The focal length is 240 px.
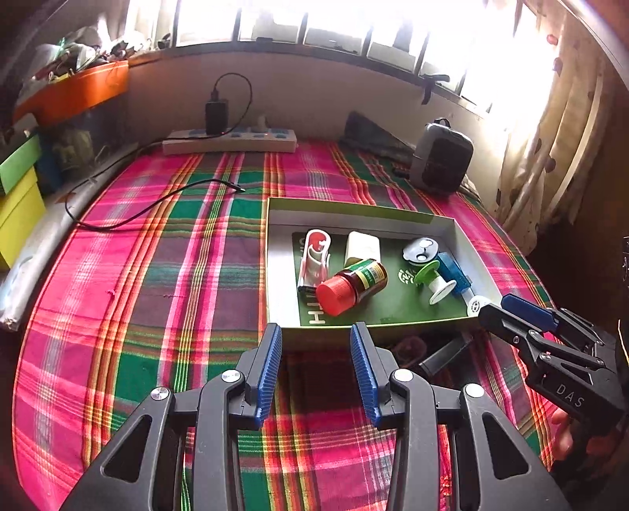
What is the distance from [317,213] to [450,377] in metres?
0.209

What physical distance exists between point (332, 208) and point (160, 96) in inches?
18.80

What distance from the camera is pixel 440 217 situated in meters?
0.277

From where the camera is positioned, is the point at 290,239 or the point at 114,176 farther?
the point at 114,176

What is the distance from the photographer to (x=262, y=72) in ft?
1.221

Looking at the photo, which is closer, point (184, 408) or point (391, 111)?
point (184, 408)

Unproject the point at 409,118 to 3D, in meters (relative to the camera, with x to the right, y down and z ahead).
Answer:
(0.231, -0.361, 0.477)

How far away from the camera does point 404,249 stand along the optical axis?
262 mm

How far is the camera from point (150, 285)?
0.595 ft

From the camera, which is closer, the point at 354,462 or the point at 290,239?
the point at 354,462

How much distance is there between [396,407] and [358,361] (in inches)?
1.31

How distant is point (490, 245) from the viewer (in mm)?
340

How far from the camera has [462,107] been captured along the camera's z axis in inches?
17.80

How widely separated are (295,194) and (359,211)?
0.316 ft

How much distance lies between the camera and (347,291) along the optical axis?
17.8 centimetres

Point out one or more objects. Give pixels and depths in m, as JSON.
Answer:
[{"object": "power strip", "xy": [230, 140], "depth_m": 0.373}, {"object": "crowded box", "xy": [274, 275], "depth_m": 0.213}]

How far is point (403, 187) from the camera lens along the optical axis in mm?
402

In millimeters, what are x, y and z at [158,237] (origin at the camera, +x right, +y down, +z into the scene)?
(-166, -32, 220)
